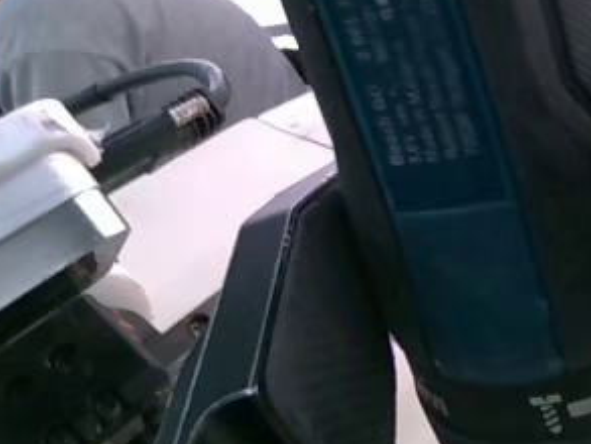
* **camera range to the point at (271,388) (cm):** 7.0
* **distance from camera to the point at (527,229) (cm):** 7.5
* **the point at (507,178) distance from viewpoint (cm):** 7.2
